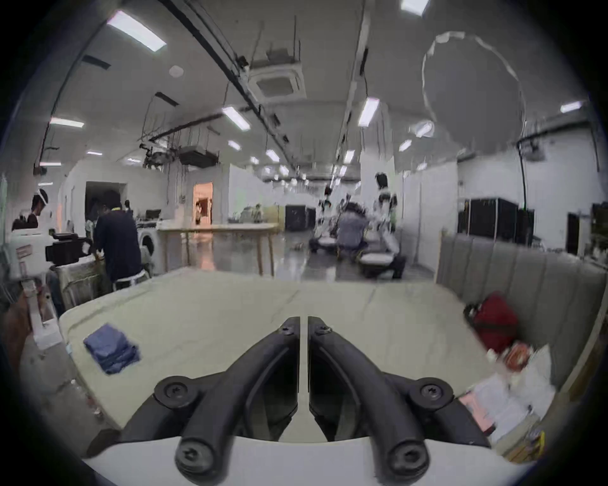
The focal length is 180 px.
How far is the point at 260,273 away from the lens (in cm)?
210.0

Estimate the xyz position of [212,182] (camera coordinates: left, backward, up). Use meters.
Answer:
(3.908, -6.733, 2.612)

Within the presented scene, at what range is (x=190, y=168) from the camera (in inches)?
263.88

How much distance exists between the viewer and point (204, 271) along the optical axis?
1.237 meters

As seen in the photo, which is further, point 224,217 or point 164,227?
point 224,217

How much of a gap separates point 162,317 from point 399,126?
856.7cm

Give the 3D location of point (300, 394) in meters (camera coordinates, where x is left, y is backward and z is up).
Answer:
(0.008, -0.334, -0.366)

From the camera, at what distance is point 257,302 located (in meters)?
0.826

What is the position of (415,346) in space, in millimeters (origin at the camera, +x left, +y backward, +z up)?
(-378, -469, -351)

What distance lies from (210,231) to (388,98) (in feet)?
21.611

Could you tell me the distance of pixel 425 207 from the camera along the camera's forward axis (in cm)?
273.2

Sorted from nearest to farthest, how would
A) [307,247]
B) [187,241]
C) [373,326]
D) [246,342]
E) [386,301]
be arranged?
[246,342], [373,326], [386,301], [187,241], [307,247]

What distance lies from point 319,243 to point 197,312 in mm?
3335

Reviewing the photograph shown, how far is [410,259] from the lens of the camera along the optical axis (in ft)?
10.737

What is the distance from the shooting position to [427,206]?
2.659 metres

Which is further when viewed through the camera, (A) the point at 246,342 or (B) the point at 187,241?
(B) the point at 187,241

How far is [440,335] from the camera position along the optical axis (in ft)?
1.606

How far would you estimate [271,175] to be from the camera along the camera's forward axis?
8.048 metres

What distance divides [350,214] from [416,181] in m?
1.586

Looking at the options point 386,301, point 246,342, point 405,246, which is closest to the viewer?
point 246,342

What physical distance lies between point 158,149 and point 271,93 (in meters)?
5.707

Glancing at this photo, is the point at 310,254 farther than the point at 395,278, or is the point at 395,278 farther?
the point at 310,254

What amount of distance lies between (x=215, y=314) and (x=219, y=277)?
0.493 meters
